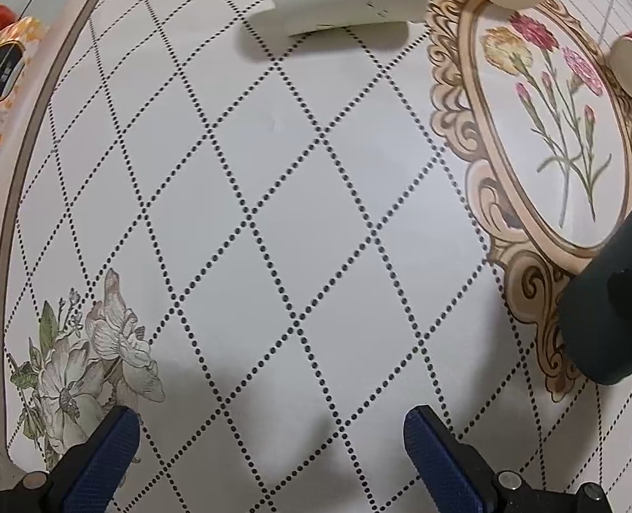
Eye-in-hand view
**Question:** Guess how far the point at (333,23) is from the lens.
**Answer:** That's 17.9 cm.

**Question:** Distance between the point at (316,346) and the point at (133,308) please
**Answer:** The distance is about 11.0 cm.

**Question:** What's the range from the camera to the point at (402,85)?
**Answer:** The point at (402,85) sits about 19.1 cm away.

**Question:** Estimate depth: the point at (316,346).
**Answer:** About 17.4 cm from the camera.

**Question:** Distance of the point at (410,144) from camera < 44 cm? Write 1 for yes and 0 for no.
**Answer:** 1

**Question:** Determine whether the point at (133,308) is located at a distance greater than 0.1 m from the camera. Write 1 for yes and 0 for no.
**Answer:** 1

